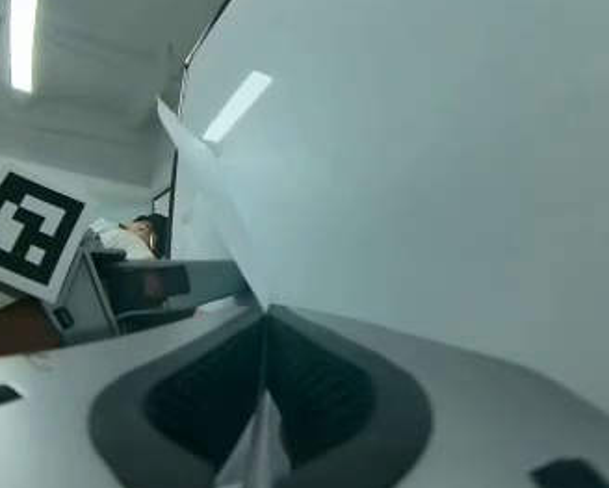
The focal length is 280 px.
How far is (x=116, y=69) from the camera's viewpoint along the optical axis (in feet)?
6.481

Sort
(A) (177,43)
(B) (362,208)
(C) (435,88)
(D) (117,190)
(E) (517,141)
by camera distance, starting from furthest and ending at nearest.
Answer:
(D) (117,190)
(A) (177,43)
(B) (362,208)
(C) (435,88)
(E) (517,141)

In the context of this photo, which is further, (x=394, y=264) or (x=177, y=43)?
(x=177, y=43)

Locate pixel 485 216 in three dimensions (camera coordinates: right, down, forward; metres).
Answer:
(0.075, -0.008, 0.108)

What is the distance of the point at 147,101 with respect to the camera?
2553 millimetres

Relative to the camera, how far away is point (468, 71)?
4.13 inches

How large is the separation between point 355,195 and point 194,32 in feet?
8.388

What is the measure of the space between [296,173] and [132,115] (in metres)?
3.589

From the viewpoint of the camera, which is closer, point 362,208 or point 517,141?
point 517,141

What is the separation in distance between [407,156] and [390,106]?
0.031m

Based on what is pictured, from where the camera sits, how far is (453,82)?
111 millimetres

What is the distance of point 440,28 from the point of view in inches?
4.35

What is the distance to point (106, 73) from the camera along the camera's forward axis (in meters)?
1.989

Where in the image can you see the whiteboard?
(565, 106)

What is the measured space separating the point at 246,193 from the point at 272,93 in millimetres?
96

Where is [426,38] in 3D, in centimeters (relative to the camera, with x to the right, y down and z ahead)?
(6.9, -10.4, 11.7)

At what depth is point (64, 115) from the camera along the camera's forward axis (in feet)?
7.374

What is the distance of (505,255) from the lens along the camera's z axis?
103 millimetres
